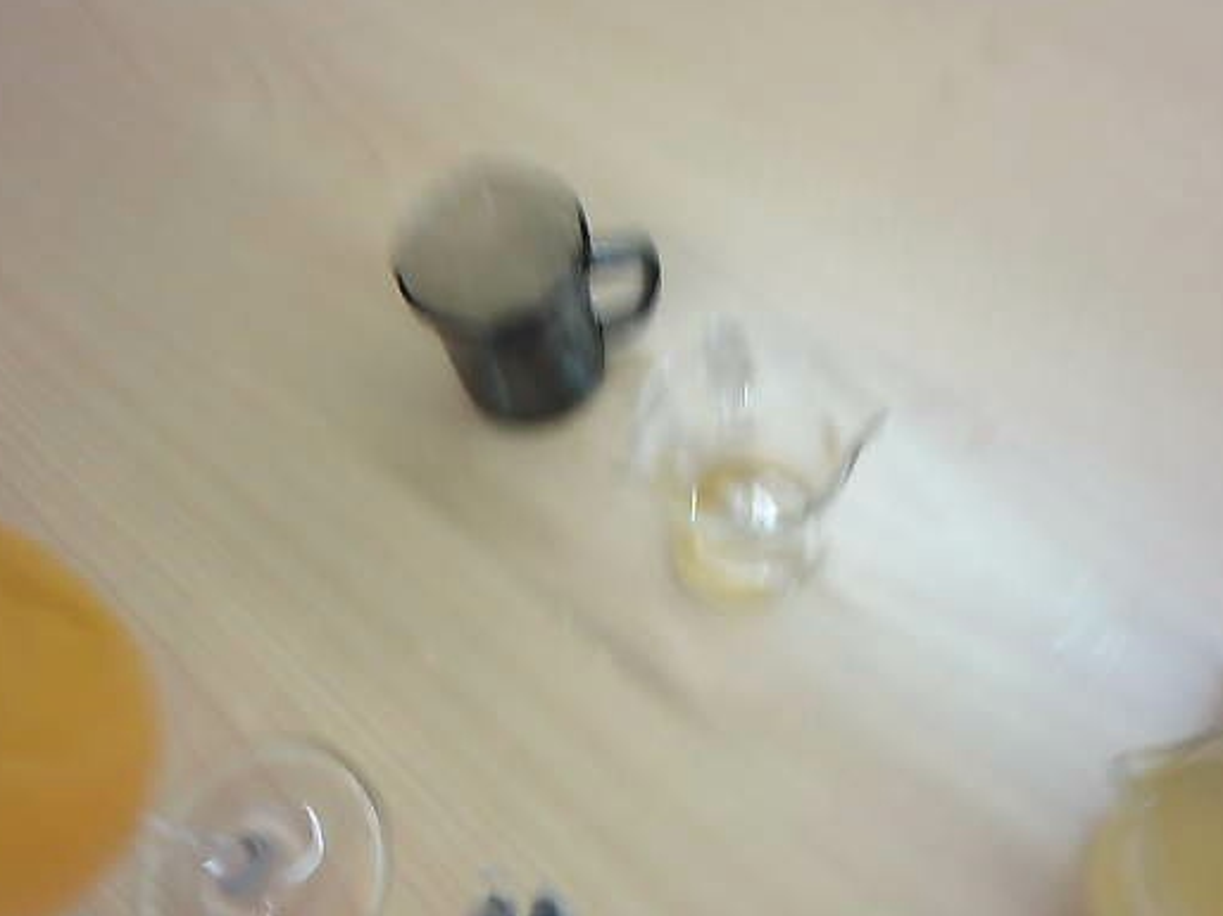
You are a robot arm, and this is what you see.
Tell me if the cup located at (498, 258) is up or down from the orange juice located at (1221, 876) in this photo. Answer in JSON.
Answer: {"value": "up"}
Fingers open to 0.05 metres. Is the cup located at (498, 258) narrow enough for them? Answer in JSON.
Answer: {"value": false}
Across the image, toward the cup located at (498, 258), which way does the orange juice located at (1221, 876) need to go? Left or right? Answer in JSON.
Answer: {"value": "left"}
